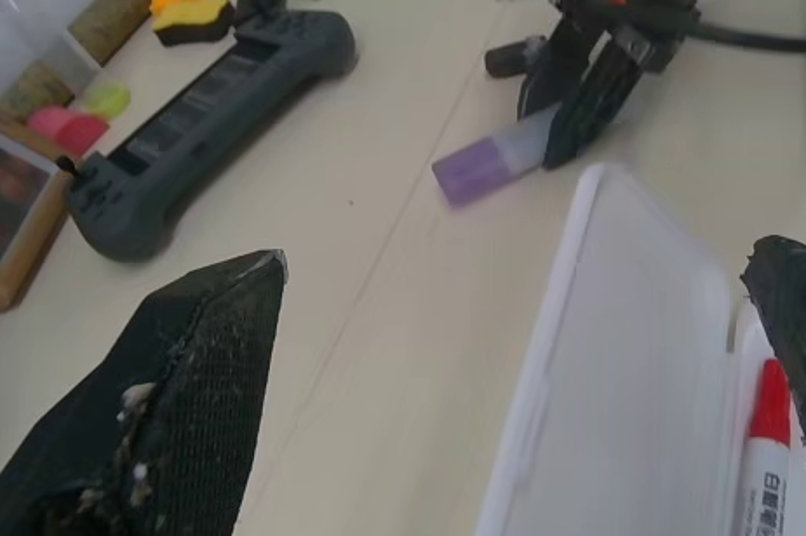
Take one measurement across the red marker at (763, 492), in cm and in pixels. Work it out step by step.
Real size: about 1.5 cm
Endpoints: (741, 490), (784, 495)
Apparent size = sqrt((784 - 741)^2 + (495 - 490)^2) = 43 px
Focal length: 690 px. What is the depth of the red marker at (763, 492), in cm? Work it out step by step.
Depth = focal length * real size / apparent size = 690 * 1.5 / 43 = 24.1 cm
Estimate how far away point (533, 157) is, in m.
0.400
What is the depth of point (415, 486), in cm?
31.0
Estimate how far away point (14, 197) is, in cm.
55.0
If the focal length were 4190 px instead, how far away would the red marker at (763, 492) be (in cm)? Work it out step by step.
Depth = focal length * real size / apparent size = 4190 * 1.5 / 43 = 146.2 cm
